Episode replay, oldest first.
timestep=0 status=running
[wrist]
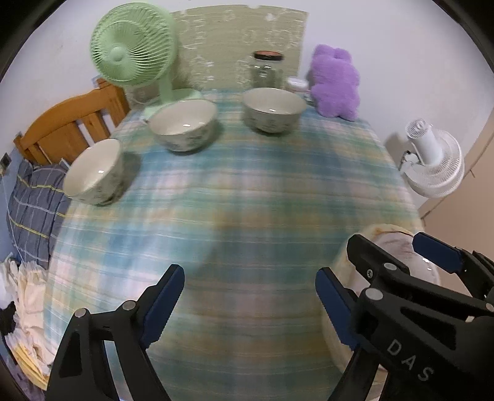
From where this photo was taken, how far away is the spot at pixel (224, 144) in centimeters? 33.3 cm
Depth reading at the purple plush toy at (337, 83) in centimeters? 34.6 cm
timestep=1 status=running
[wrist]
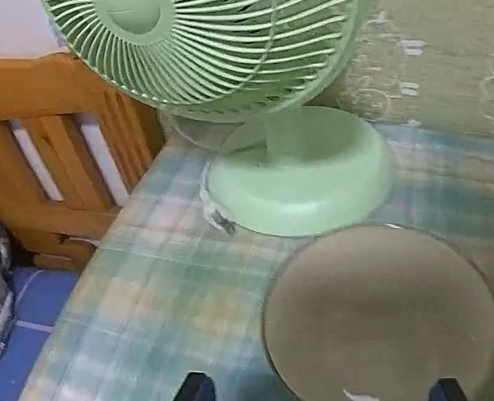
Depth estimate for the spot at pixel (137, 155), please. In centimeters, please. 54.7 cm
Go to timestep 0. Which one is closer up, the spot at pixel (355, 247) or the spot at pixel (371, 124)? The spot at pixel (355, 247)
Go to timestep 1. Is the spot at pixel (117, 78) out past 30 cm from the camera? No
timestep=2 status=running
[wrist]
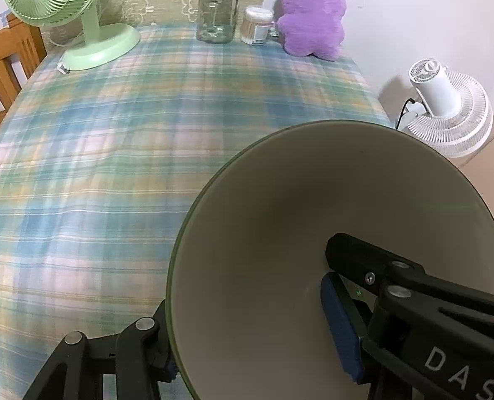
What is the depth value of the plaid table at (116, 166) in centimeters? 27.4 cm
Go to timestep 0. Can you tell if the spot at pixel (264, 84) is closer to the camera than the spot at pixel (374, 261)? No
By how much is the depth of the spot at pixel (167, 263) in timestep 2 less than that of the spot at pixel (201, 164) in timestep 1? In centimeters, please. 20.1 cm
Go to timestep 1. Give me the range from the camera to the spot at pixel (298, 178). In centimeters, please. 36.2 cm
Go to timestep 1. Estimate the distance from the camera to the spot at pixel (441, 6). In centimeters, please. 34.2 cm
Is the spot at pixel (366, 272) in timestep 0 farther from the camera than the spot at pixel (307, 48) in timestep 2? No
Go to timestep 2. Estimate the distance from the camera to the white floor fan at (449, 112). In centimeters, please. 48.8 cm
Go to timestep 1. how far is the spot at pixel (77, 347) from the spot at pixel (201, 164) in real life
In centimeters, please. 21.4 cm
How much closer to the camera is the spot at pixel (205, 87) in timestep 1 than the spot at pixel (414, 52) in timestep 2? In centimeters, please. 30.6 cm
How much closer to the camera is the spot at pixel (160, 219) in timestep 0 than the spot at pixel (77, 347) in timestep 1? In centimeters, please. 5.2 cm
